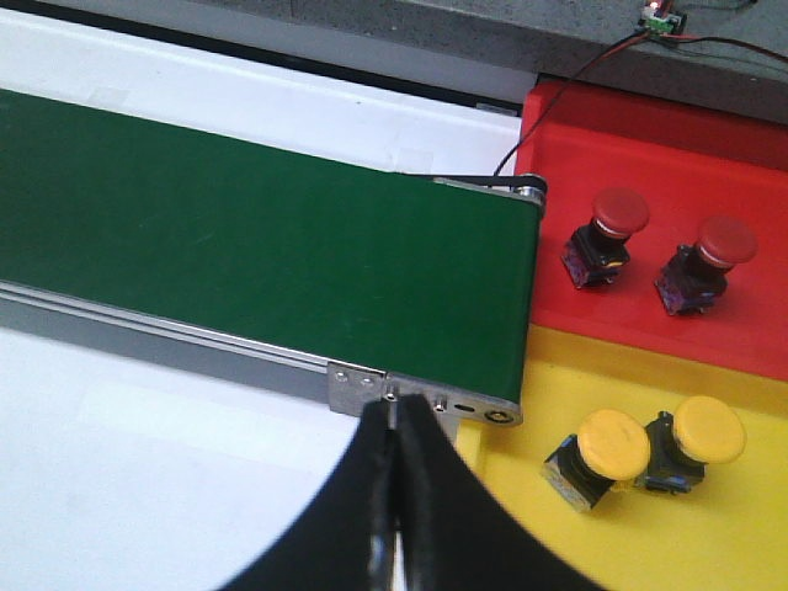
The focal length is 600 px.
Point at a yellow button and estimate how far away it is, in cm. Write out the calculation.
Position in the image: (613, 446)
Edge pixels: (578, 444), (649, 444)
Size in the image = 649 - 578 = 71 px
True size ≈ 3.8 cm
Distance from the camera = focal length · true size / size in the image = 600 · 3.8 / 71 = 32.1 cm
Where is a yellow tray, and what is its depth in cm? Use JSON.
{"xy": [718, 536], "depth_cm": 37.3}
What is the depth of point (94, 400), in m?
0.396
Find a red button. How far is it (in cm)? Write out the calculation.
Position in the image: (619, 208)
Edge pixels: (594, 211), (648, 211)
Size in the image = 648 - 594 = 54 px
True size ≈ 3.6 cm
Distance from the camera = focal length · true size / size in the image = 600 · 3.6 / 54 = 40.0 cm
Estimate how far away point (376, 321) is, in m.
0.362
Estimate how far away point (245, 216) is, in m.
0.398
